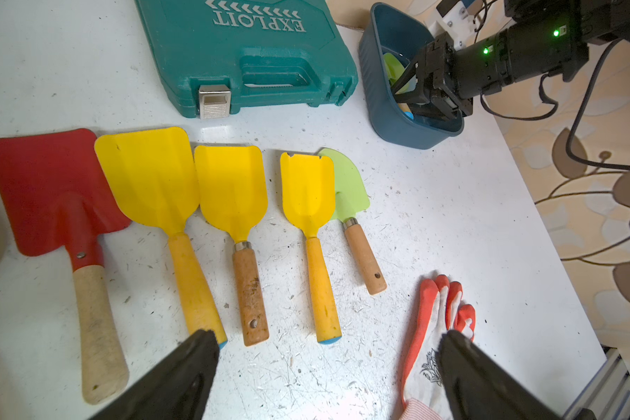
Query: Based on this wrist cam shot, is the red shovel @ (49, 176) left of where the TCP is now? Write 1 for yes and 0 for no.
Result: 1
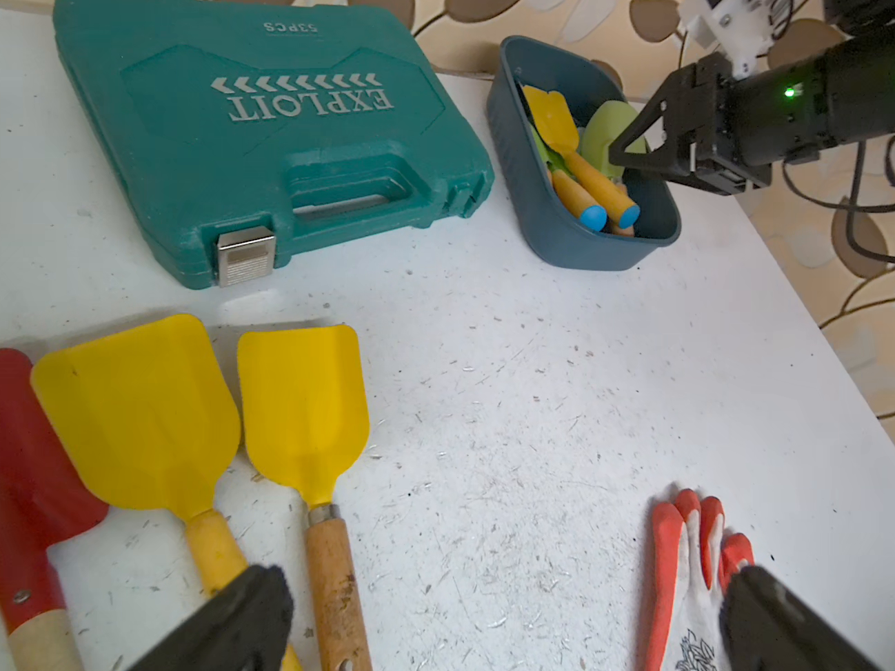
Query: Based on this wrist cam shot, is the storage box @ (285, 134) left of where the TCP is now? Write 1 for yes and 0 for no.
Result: 1
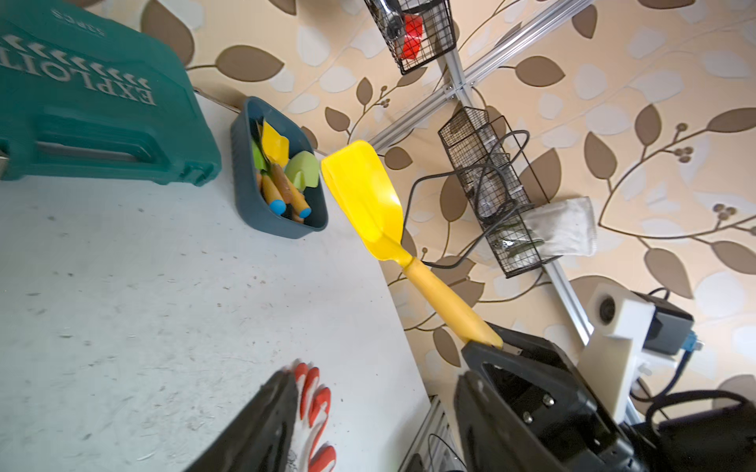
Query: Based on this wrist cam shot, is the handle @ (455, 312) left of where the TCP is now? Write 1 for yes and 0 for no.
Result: 0
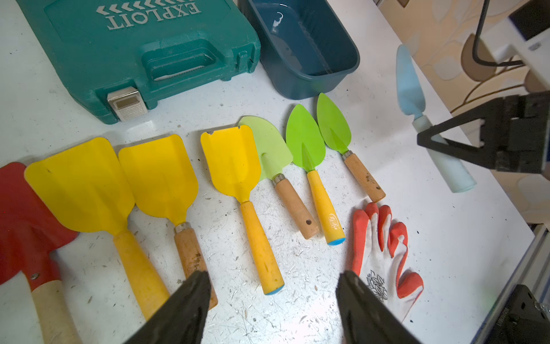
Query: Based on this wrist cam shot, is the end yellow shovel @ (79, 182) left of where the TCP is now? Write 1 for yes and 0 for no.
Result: 1
